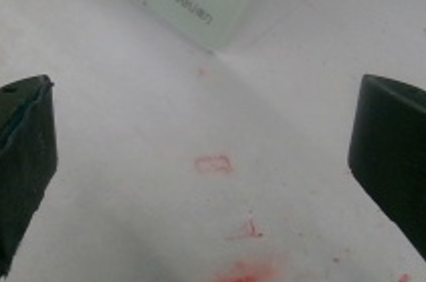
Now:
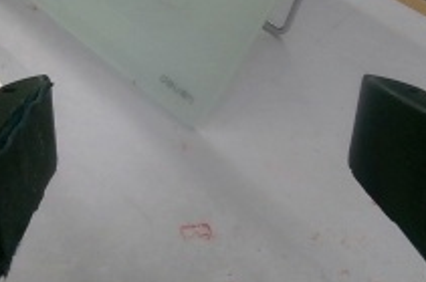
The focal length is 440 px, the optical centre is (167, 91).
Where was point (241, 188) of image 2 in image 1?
[265, 117]
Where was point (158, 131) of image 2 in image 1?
[172, 56]
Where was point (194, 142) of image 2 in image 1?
[213, 67]
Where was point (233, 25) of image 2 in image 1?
out of view
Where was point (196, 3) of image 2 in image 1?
out of view
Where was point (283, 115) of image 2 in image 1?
[315, 39]
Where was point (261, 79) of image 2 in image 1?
[290, 0]
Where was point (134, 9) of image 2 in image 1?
out of view
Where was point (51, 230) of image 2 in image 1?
hidden
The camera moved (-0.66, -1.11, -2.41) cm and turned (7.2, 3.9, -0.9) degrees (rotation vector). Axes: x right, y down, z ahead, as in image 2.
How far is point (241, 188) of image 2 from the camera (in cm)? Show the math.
Match in image 1: (265, 117)
Lens distortion: small
Corrected for the turn = (265, 117) rotated by (-7.2, -3.9, 0.9) degrees = (234, 174)
Parallax in y = 174 − 188 = -14 px
Pixels from centre = 174 − 91 = 83 px
Depth = (focal length × move down − pixels from centre × move ahead) ÷ parallax = (440 × (-1.11) − 83 × (-2.41)) ÷ (-14) = (-488.4 − (-200.03)) ÷ (-14) = -288.37 ÷ (-14) = 20.6 cm
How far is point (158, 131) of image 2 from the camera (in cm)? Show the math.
Match in image 1: (172, 56)
Lens distortion: small
Corrected for the turn = (172, 56) rotated by (-7.2, -3.9, 0.9) degrees = (142, 111)
Parallax in y = 111 − 131 = -20 px
Pixels from centre = 111 − 91 = 20 px
Depth = (focal length × move down − pixels from centre × move ahead) ÷ parallax = (440 × (-1.11) − 20 × (-2.41)) ÷ (-20) = (-488.4 − (-48.2)) ÷ (-20) = -440.2 ÷ (-20) = 22.0 cm
